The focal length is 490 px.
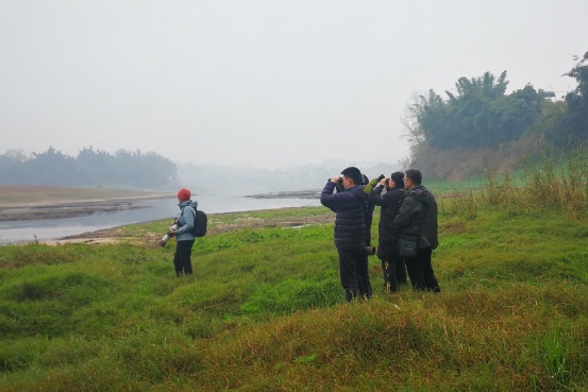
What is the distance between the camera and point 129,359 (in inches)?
225

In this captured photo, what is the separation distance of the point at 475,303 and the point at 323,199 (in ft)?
8.44

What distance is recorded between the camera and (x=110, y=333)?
7273 mm

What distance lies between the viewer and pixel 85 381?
16.2 ft

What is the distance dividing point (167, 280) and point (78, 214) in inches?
1561

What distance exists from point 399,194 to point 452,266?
2601mm

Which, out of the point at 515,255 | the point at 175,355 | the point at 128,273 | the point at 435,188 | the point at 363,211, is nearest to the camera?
the point at 175,355

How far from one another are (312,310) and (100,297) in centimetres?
442

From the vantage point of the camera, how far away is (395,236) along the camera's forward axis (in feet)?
23.7

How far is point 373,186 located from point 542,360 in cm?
371

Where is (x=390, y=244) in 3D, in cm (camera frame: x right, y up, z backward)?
(148, -75, -725)

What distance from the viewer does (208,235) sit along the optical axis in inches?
775

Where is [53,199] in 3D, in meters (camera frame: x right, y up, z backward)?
(-33.59, -0.61, -71.54)

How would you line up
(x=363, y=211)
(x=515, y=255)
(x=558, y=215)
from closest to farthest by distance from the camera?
1. (x=363, y=211)
2. (x=515, y=255)
3. (x=558, y=215)

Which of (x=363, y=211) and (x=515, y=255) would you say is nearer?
(x=363, y=211)

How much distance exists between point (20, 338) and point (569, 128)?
4834 cm

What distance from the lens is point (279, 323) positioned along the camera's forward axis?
620 centimetres

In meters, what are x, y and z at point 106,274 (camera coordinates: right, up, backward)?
(-3.95, -1.69, -10.62)

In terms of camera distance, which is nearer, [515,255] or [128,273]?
[515,255]

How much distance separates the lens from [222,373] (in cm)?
497

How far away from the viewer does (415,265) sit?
7182 mm

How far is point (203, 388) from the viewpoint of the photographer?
4.71 meters

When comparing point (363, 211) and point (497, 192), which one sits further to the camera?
point (497, 192)
